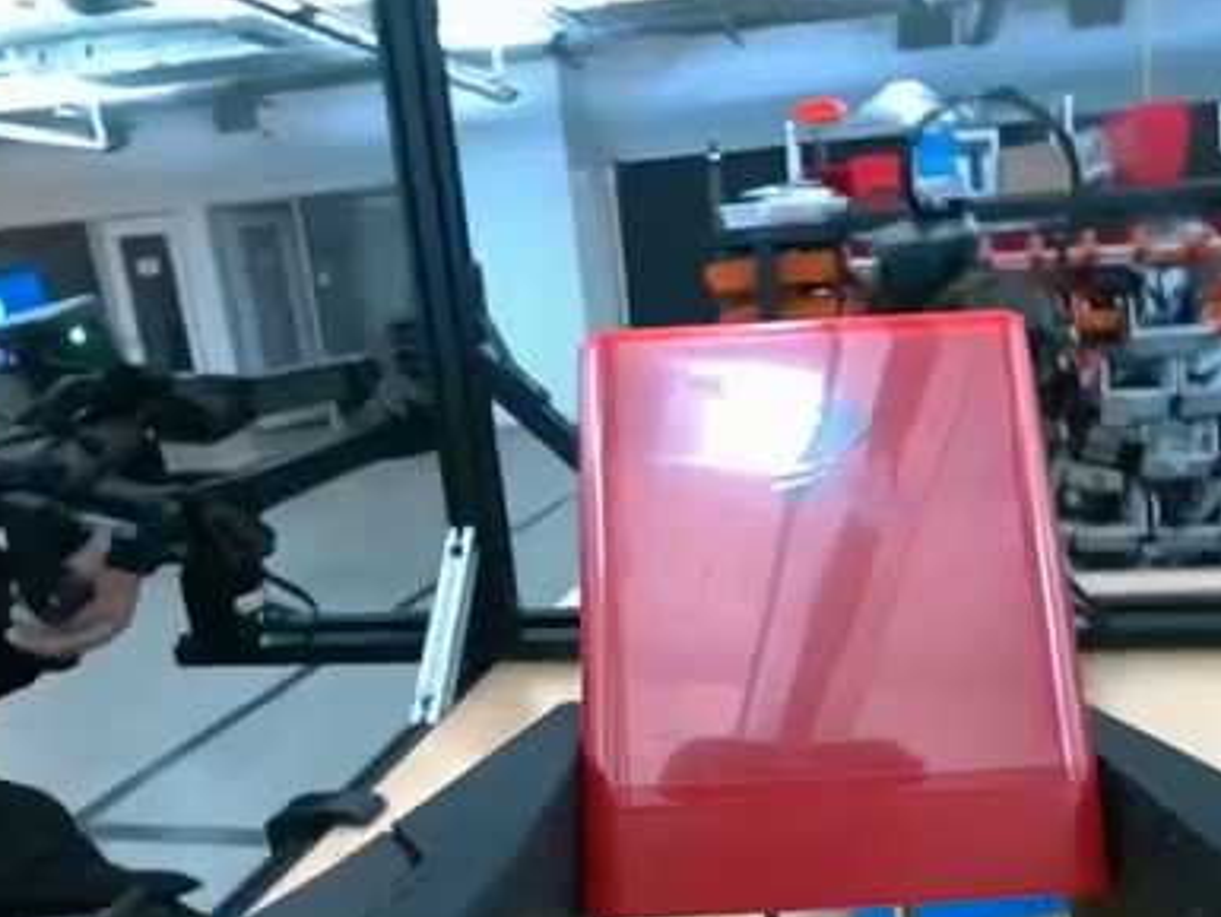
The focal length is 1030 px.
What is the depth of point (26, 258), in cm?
422.4
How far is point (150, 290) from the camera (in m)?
4.37
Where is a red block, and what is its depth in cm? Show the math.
Pixel: (835, 709)
Endpoints: (812, 324), (846, 906)
Span in the image = √((846 − 812)² + (906 − 324)²) = 583 px
True span ≈ 5.5 cm
Depth = focal length × true span / span in the image = 1030 × 5.5 / 583 = 9.7 cm
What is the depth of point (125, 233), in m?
4.30
